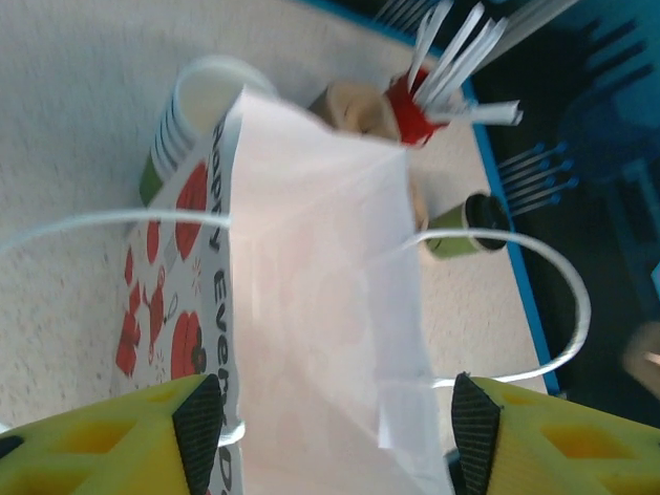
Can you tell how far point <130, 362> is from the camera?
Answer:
31.8 centimeters
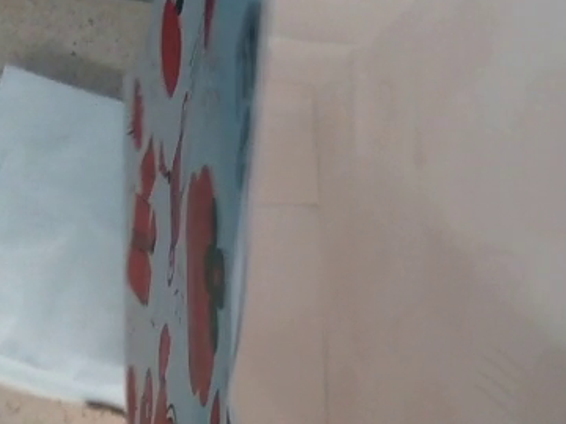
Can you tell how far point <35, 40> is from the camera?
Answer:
52.7 centimeters
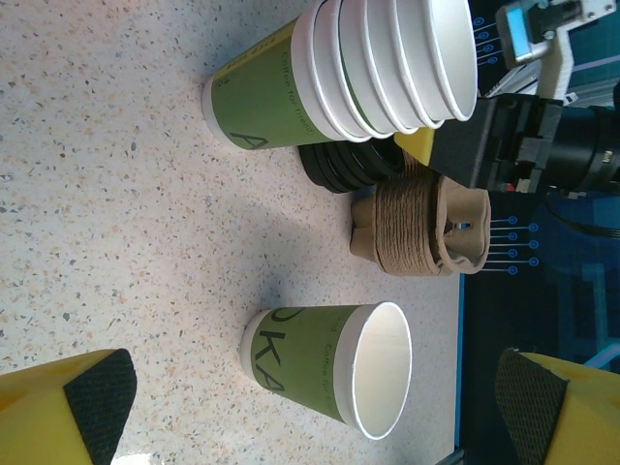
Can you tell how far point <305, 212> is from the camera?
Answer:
37.0 centimeters
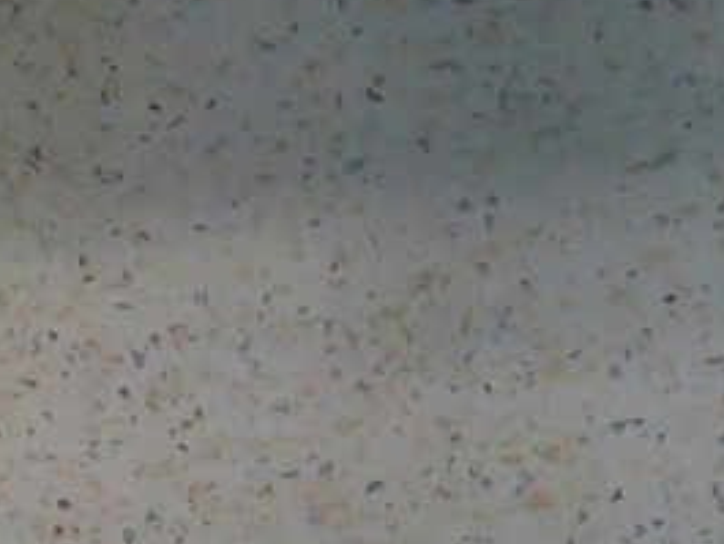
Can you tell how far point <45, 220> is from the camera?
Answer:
20.2 centimeters
